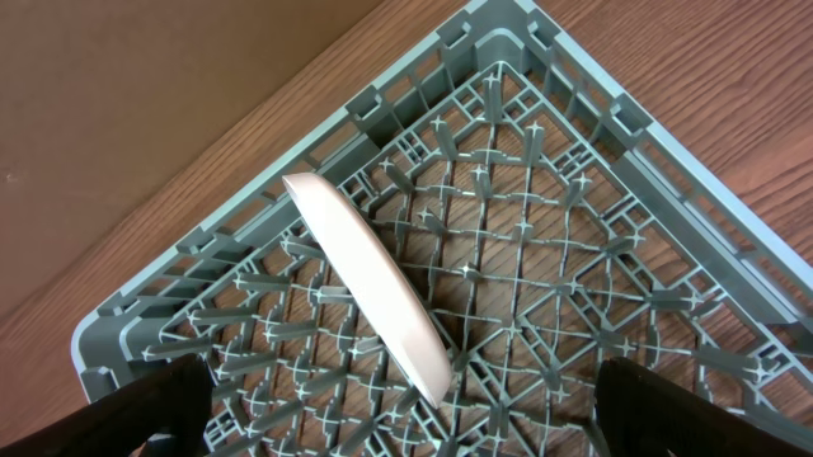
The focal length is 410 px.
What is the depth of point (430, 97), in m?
0.39
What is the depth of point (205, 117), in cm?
44.4
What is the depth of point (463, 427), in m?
0.35
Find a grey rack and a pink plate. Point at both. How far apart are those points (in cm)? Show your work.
Grey rack: pixel (635, 140), depth ≈ 29.7 cm
Pink plate: pixel (369, 286), depth ≈ 20.3 cm
Gap in the image plane ≈ 20.7 cm
Depth gap = 29.7 − 20.3 = 9.4 cm
Straight-line distance = √(gap in the image plane² + depth gap²) = √(20.7² + 9.4²) = 22.7 cm
